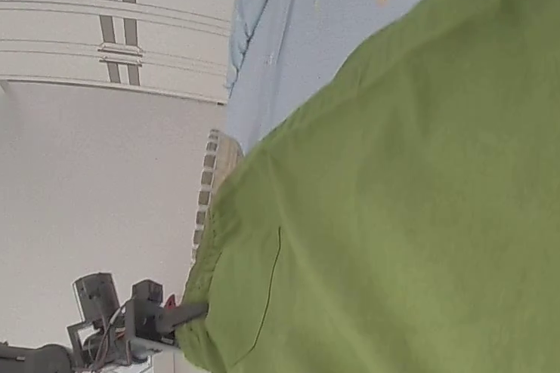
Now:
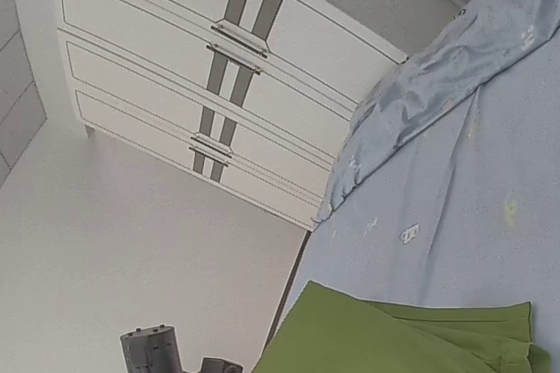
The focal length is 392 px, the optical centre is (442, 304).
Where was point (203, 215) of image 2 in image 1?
[136, 124]
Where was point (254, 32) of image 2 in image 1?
out of view
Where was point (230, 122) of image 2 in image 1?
[129, 21]
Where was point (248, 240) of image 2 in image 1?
[186, 135]
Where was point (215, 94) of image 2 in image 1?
out of view
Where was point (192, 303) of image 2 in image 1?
[150, 212]
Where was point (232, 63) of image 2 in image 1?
out of view
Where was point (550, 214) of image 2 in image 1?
out of view
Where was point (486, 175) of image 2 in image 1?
out of view
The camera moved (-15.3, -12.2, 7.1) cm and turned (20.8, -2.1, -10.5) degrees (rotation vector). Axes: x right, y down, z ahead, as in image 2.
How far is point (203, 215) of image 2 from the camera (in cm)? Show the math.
Same point in image 1: (136, 124)
Lens distortion: too large to triangulate
Estimated depth ≈ 287.6 cm
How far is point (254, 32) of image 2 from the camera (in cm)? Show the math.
Same point in image 1: out of view, so can't triangulate
Estimated depth ≈ 115.7 cm
